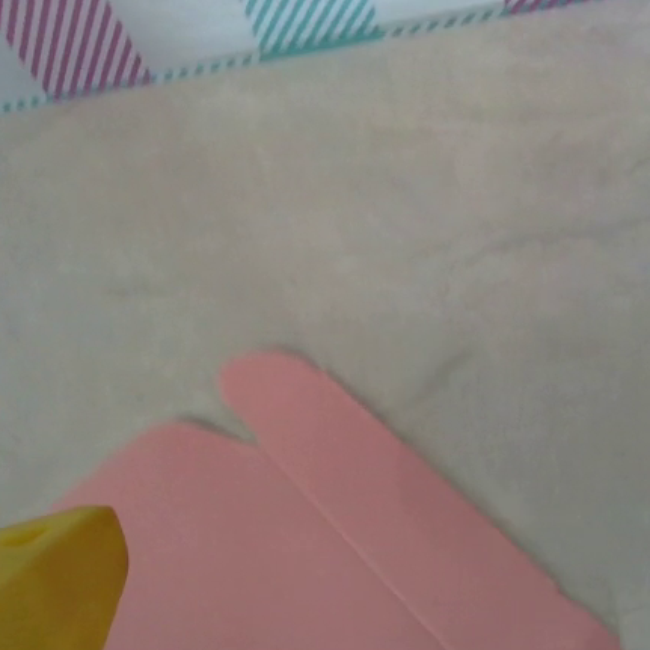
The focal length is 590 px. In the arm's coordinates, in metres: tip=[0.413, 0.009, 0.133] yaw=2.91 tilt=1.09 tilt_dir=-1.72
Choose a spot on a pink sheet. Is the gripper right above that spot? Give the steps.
Pink sheet: pixel (341, 539)
Where the gripper would land: (477, 639)
Error right in the picture ~ -0.048 m
Error up in the picture ~ 0.034 m
Picture right, in the arm's axes = (cos(yaw), sin(yaw)) = (cos(2.91), sin(2.91)) = (-0.973, 0.230)
Picture up, in the arm's axes = (-sin(yaw), cos(yaw)) = (-0.230, -0.973)
Move = error right * picture right + error up * picture up = -0.048 * (-0.973, 0.230) + 0.034 * (-0.230, -0.973) = (0.039, -0.044) m
Goal = tip + move = (0.413, 0.009) + (0.039, -0.044) = (0.452, -0.035) m
Length of the move = sqrt(0.039**2 + (-0.044)**2) = 0.059 m
Lined up (within 0.02 m)? 0.059 >= 0.02, so no
